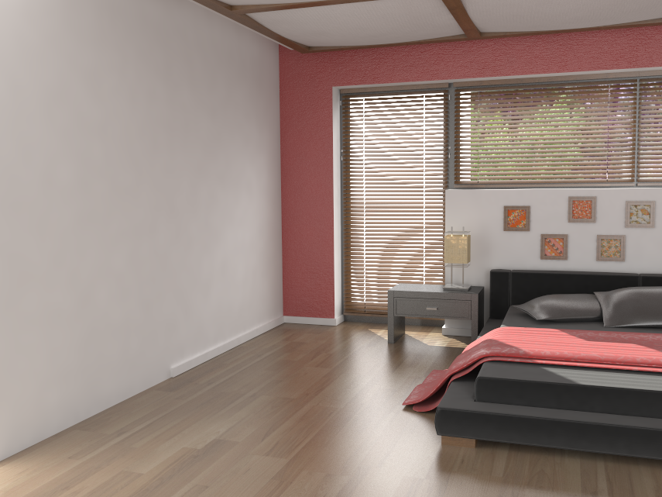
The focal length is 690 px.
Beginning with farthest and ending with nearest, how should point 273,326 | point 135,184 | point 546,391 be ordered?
1. point 273,326
2. point 135,184
3. point 546,391

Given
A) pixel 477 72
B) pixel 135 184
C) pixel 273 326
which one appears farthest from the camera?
pixel 273 326

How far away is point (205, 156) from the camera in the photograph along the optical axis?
4891 mm

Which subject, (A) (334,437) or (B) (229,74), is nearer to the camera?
(A) (334,437)

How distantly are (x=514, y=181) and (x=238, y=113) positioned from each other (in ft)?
7.63

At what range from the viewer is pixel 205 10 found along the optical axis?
15.9 feet

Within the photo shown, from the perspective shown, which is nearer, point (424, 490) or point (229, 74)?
point (424, 490)

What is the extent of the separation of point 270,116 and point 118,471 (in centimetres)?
363

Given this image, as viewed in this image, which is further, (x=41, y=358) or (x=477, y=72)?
(x=477, y=72)

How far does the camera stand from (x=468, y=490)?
9.25ft

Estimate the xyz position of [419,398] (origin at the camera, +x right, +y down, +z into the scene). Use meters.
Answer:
(0.49, 0.84, 3.85)

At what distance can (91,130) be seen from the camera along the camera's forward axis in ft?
12.2

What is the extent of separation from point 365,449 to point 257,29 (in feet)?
10.1

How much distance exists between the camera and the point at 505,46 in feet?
17.9

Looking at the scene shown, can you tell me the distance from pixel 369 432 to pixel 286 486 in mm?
729

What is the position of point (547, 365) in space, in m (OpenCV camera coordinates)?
(1.12, 0.60, 3.56)

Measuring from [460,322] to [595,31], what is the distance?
8.19 ft

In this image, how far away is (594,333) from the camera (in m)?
4.14

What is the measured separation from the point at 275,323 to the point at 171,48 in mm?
2619

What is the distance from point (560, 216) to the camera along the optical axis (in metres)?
5.35

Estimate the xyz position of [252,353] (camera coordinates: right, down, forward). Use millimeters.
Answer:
(-590, 787, 5134)

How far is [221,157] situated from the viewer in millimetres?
5110

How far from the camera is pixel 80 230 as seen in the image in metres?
3.64
